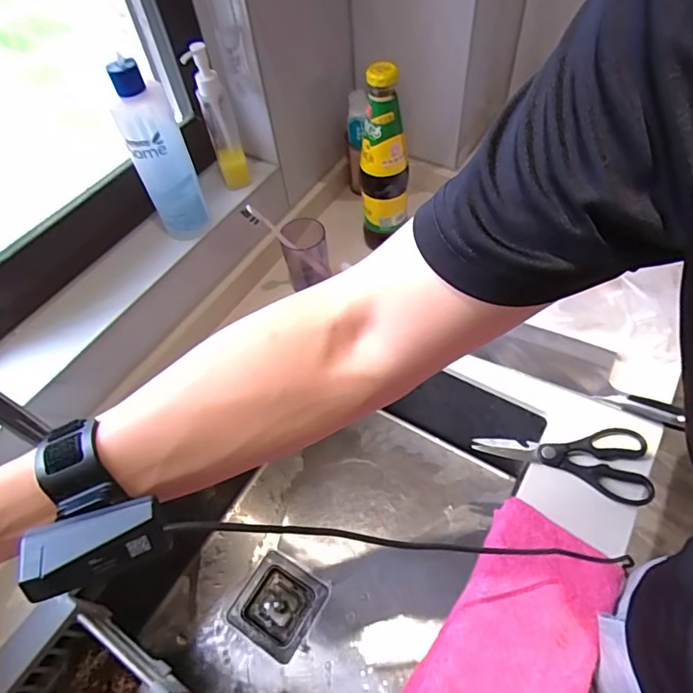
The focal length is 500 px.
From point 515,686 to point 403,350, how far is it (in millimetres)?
396

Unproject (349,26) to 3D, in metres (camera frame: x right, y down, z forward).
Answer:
(0.005, -0.501, 0.781)

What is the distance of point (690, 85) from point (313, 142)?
98.0 cm

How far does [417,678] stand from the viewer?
0.502 m

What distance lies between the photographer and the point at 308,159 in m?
1.103

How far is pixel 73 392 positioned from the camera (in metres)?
0.583

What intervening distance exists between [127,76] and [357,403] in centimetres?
46.2

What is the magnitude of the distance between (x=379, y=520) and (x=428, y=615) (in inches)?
5.93

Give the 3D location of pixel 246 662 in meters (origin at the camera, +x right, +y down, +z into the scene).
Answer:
(-0.139, 0.441, 0.695)

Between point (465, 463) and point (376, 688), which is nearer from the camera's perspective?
point (376, 688)

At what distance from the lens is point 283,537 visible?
787 millimetres

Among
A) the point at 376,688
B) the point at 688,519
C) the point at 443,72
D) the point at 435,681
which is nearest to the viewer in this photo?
the point at 435,681

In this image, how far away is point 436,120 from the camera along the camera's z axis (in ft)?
3.817

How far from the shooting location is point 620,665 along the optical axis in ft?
1.393

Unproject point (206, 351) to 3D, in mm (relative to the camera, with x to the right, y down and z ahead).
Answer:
(-83, 3, 295)

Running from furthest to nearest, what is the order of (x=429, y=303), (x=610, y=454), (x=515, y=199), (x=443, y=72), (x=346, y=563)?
(x=443, y=72) > (x=346, y=563) > (x=610, y=454) > (x=429, y=303) > (x=515, y=199)

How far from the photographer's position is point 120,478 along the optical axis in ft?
0.951

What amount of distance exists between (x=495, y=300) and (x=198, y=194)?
0.521 metres

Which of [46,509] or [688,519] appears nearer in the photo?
[46,509]

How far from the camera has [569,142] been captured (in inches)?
7.28

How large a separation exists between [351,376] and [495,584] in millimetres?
361

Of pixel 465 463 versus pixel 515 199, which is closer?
pixel 515 199

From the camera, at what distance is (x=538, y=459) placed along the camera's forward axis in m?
0.582
